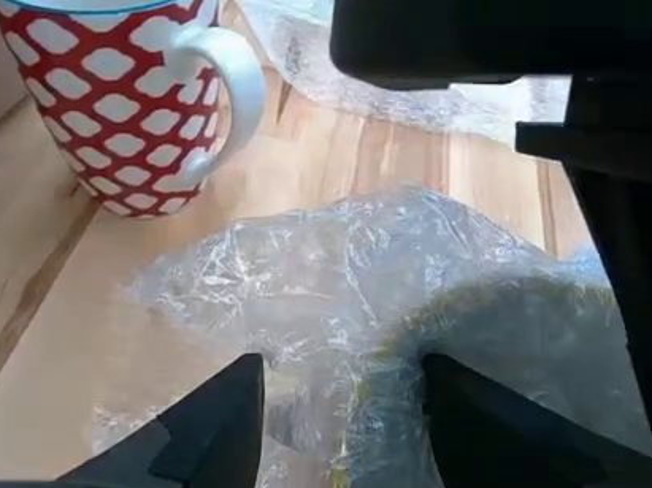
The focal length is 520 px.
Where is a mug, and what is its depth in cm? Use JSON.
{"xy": [127, 62], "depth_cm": 17.4}
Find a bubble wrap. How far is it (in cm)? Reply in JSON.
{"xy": [479, 110], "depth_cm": 31.4}
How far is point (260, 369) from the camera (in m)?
0.10
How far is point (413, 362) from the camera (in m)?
0.12
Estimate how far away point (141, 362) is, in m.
0.20
